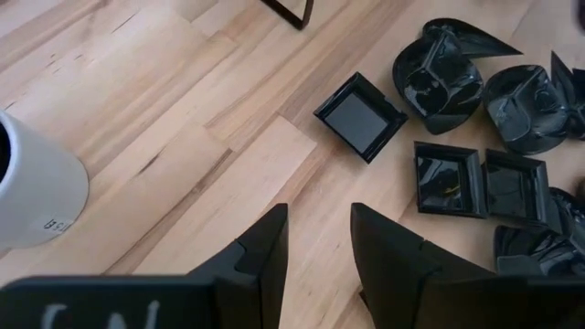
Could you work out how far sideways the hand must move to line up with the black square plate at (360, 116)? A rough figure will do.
5 centimeters right to line up with the black square plate at (360, 116).

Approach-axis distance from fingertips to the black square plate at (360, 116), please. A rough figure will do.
Roughly 16 centimeters.

